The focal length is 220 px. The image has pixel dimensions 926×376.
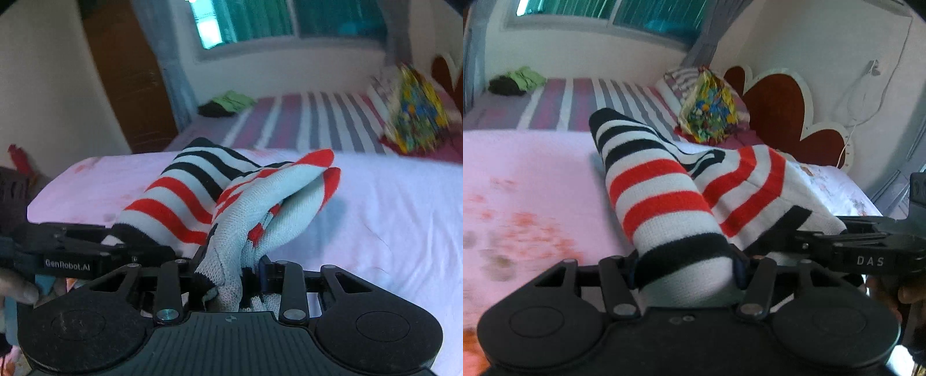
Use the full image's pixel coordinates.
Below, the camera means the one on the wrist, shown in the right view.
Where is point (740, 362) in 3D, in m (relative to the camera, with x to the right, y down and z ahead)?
(0.013, 0.045, 0.044)

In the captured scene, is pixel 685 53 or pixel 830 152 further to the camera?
pixel 685 53

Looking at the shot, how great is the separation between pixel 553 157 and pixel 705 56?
1749 millimetres

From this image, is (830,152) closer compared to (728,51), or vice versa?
(830,152)

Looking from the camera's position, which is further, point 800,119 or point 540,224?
point 800,119

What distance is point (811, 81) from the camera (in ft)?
3.750

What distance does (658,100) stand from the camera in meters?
1.384

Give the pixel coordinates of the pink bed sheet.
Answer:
(535, 174)

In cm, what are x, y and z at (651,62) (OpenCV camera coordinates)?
(-33.0, -106.7, 144.8)

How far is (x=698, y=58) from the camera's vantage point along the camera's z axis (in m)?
1.526

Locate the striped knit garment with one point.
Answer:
(665, 200)

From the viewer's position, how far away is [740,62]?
1638 millimetres

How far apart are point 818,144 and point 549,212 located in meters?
1.357

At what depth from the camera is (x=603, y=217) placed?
0.219 metres

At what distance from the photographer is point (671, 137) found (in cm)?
105.3

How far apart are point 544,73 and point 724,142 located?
4.527ft

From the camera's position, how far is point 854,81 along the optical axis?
0.890m

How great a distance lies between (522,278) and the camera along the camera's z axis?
0.130 m

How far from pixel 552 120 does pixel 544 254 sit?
85.1cm
